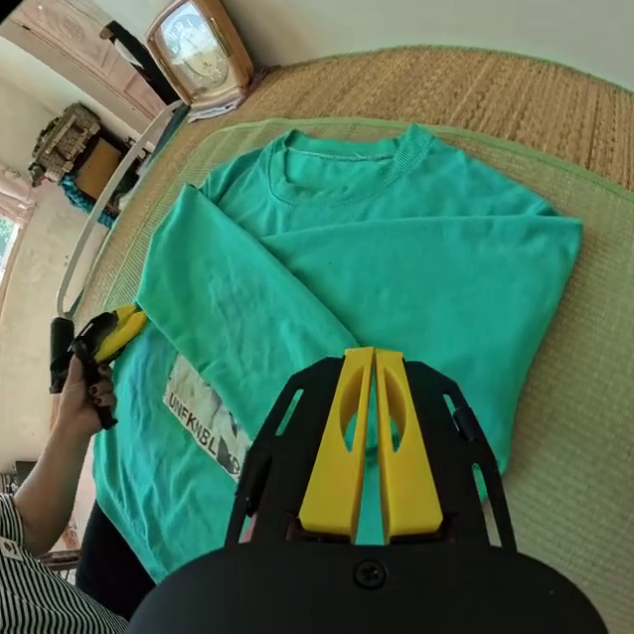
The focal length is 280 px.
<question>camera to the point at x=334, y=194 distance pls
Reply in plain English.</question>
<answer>In this image, the depth of the point at x=334, y=194 is roughly 345 mm.</answer>
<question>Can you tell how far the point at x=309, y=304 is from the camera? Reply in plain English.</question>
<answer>The photo places the point at x=309, y=304 at a depth of 312 mm.</answer>
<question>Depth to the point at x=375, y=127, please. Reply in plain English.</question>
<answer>The distance from the camera to the point at x=375, y=127 comes out to 360 mm.</answer>
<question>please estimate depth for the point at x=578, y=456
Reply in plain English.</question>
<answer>Measured from the camera, the point at x=578, y=456 is 137 mm away.</answer>
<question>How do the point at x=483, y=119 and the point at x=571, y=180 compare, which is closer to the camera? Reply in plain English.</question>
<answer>Of the point at x=483, y=119 and the point at x=571, y=180, the shallower in depth is the point at x=571, y=180.</answer>
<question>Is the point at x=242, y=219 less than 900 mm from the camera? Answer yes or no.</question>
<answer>Yes</answer>
